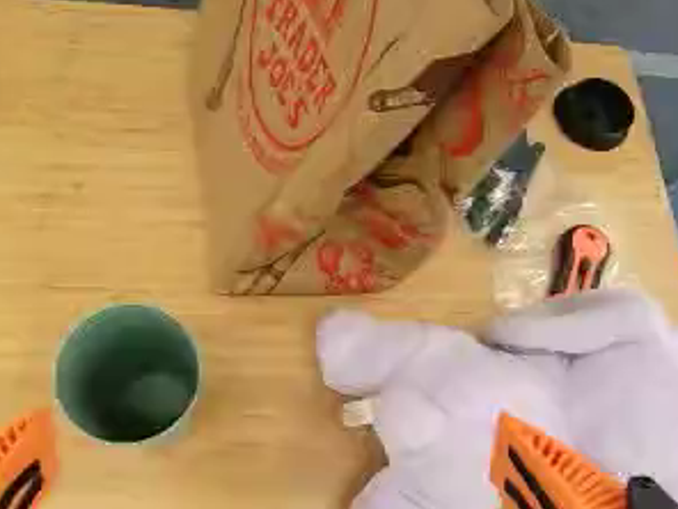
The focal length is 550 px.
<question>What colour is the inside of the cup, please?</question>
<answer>Dark green.</answer>
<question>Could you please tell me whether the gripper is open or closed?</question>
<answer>It is open.</answer>
<question>Please tell me the depth of the bag seen at (321,60) as seen from the camera.</question>
<answer>about 43.5 cm</answer>
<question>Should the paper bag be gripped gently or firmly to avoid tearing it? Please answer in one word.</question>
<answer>Gently</answer>
<question>Work out whether the plush seen at (644,402) or point (232,218) is the more distant one.</question>
<answer>point (232,218)</answer>
